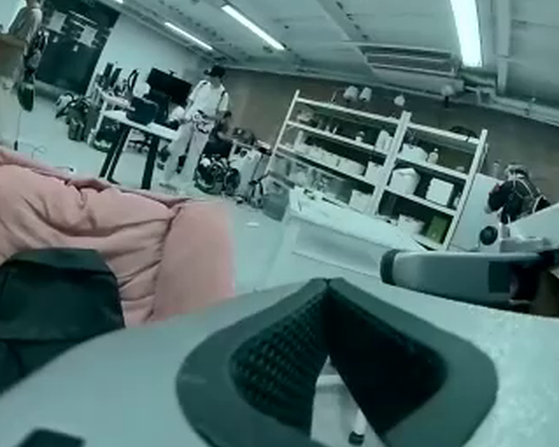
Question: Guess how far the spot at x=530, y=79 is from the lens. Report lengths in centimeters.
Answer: Somewhere near 202.6 cm.

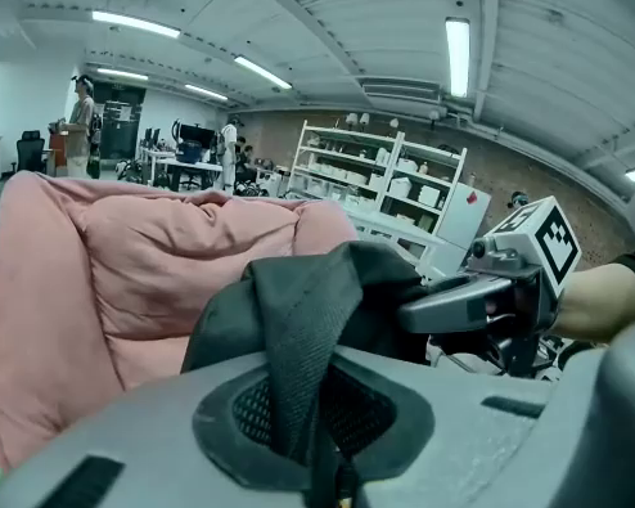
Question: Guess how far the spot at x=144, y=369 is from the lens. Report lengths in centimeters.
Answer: Somewhere near 20.3 cm.

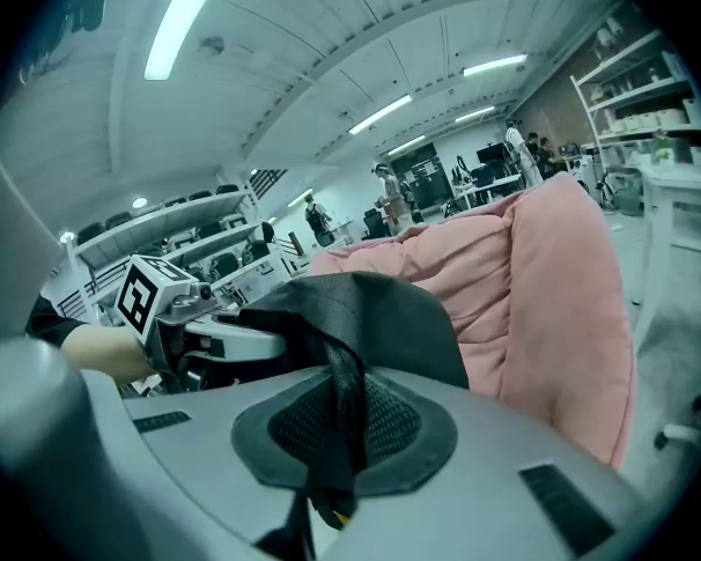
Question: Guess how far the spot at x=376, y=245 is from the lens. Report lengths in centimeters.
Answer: Somewhere near 42.3 cm.

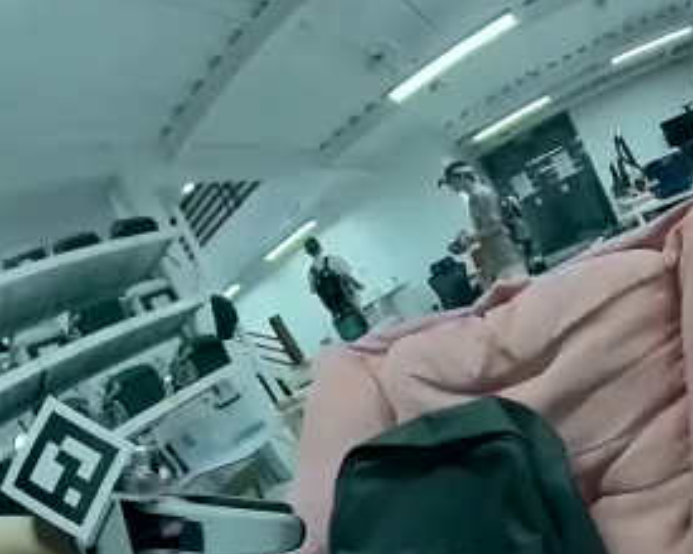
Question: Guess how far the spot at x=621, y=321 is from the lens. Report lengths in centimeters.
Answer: Somewhere near 27.4 cm.

